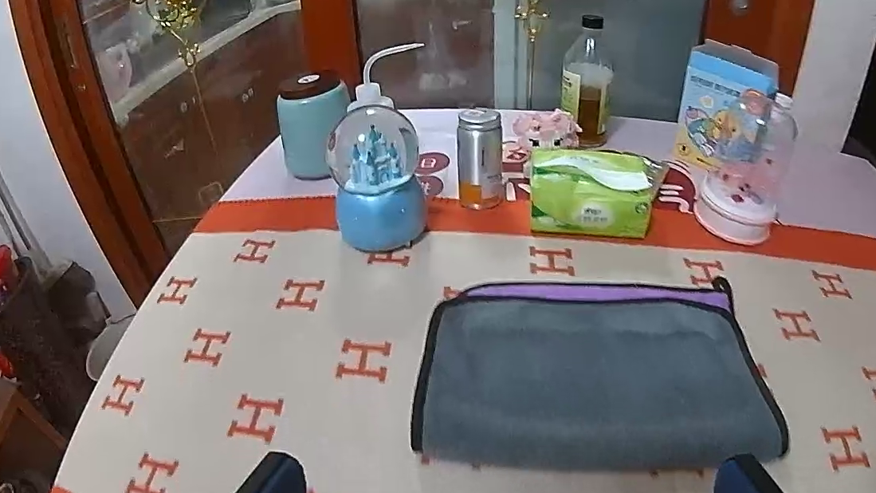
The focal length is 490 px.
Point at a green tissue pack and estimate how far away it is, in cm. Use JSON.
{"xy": [593, 192], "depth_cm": 51.2}
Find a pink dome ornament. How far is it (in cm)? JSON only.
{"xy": [744, 170], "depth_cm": 50.8}
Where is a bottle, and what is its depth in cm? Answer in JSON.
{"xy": [587, 85], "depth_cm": 63.5}
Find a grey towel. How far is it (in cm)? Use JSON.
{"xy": [593, 380], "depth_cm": 39.8}
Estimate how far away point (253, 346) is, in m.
0.435
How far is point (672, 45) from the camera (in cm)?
74.0
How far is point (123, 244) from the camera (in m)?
1.062
